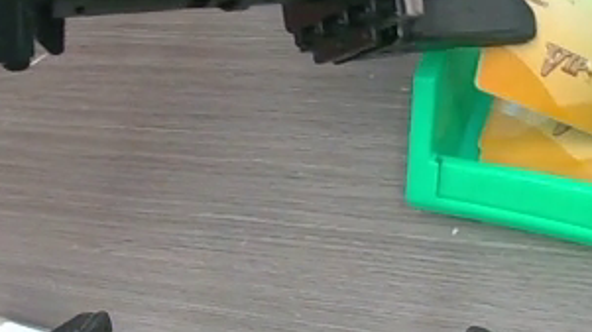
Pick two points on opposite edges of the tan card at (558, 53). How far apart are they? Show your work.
Physical size ≈ 5.2 cm
Endpoints: (535, 113), (577, 7)
Size in the image = √((577 - 535)² + (113 - 7)²) = 114 px
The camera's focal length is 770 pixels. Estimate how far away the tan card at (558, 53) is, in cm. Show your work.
Depth = focal length · physical size / size in the image = 770 · 5.2 / 114 = 35.1 cm
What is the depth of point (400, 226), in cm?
40.0
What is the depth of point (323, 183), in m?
0.422
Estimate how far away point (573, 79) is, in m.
0.352
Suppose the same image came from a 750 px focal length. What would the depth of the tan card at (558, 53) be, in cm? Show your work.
Depth = focal length · physical size / size in the image = 750 · 5.2 / 114 = 34.2 cm
